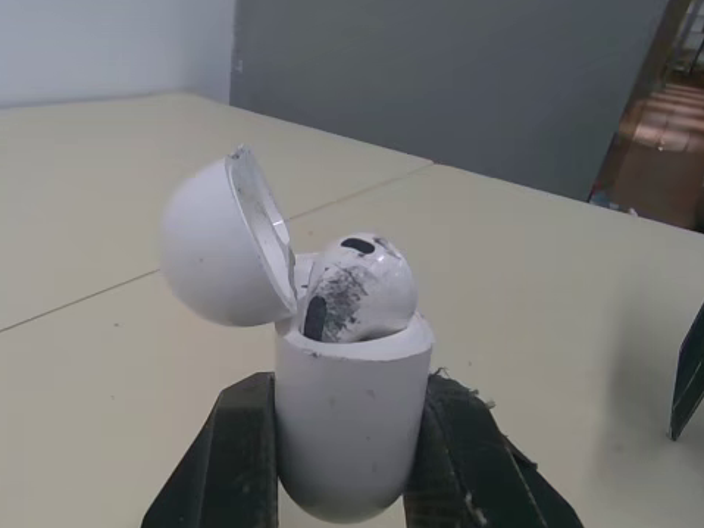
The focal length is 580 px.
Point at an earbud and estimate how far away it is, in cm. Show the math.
Pixel: (363, 287)
Opposite edges: (307, 288), (416, 288)
Span in the image = 416 − 307 = 109 px
Real span ≈ 1.4 cm
Depth = focal length × real span ÷ span in the image = 580 × 1.4 ÷ 109 = 7.4 cm
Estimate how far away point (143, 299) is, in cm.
30.3
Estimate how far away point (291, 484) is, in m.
0.08
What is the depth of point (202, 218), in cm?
6.8
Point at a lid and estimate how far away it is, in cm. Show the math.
Pixel: (228, 258)
Opposite edges: (191, 178), (258, 323)
Span in the image = √((258 − 191)² + (323 − 178)²) = 160 px
Real span ≈ 2.0 cm
Depth = focal length × real span ÷ span in the image = 580 × 2.0 ÷ 160 = 7.2 cm
